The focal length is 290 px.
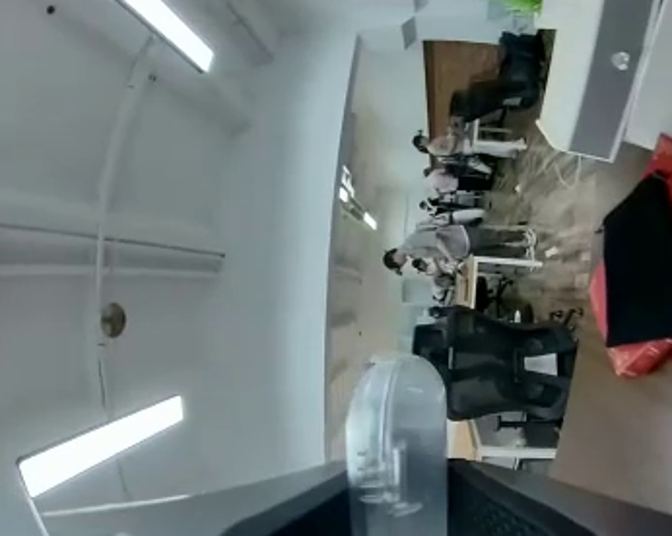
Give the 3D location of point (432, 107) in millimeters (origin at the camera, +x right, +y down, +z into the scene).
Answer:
(1432, -2696, 4505)

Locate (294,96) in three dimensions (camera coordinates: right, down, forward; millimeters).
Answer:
(-540, -1945, 3306)

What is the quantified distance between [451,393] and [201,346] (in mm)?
2997

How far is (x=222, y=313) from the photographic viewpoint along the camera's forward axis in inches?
131.80

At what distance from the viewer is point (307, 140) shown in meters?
3.188

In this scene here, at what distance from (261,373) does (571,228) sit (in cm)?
328.5

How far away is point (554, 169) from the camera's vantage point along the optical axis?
7.037 feet

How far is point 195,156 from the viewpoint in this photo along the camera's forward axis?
3.020 m

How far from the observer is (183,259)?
9.640 feet

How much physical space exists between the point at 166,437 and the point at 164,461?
0.254 m

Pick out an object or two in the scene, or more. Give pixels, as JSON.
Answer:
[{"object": "calculator", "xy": [389, 474]}]

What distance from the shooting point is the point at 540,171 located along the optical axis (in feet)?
8.298

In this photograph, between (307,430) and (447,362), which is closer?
(447,362)

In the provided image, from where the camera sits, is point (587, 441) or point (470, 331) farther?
point (470, 331)

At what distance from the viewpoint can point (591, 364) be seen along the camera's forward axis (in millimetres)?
378

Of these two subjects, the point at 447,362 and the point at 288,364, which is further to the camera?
the point at 288,364

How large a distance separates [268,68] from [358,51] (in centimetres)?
108.1

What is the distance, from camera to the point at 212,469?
3317 mm
